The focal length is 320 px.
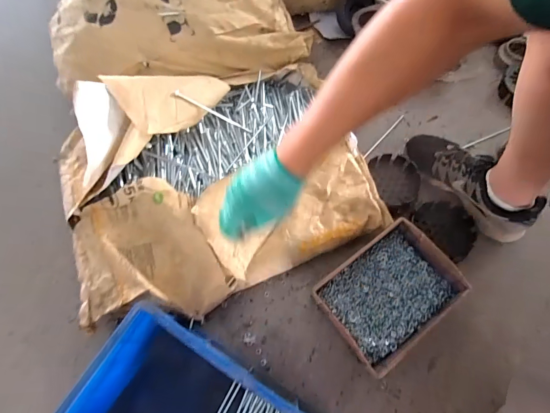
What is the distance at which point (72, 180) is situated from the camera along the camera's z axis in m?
0.636

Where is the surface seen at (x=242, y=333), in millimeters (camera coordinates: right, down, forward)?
(-62, 246, 609)

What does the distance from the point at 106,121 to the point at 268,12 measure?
451mm

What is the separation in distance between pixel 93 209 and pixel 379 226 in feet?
1.872

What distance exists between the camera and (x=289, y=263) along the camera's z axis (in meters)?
0.623

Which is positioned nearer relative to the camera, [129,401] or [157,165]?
[129,401]

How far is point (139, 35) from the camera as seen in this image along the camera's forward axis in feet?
2.192

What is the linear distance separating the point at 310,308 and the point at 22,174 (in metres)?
0.726

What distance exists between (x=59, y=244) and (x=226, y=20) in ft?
2.067

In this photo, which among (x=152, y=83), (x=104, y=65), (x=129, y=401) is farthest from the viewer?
(x=104, y=65)

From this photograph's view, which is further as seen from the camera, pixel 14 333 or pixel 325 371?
pixel 14 333

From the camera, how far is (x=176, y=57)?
2.265 ft

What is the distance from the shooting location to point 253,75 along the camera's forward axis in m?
0.765

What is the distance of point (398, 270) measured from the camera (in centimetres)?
61.9

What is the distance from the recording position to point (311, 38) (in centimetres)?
78.3

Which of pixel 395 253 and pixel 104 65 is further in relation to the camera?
pixel 104 65

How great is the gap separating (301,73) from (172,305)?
61.0 cm

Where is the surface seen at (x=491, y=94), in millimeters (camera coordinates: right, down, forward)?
(546, -283, 796)

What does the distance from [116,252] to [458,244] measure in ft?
2.214

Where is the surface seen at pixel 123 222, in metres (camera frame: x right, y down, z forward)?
(-0.298, 0.032, 0.619)

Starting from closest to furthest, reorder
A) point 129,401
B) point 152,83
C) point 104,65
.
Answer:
point 129,401
point 152,83
point 104,65

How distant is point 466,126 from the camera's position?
0.813 meters

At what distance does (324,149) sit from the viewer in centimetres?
37.9
